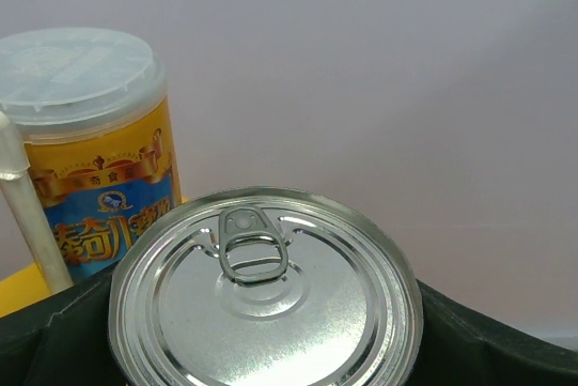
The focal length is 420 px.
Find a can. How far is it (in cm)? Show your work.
Pixel: (266, 313)
Edges: (109, 331), (421, 331)
Apparent span = 421 − 109 = 312 px
Physical span ≈ 7.7 cm
Distance = focal length × physical span / apparent span = 420 × 7.7 / 312 = 10.4 cm
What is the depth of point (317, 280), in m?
0.11
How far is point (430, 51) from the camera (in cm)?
33.5
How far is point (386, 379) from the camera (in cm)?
9.6
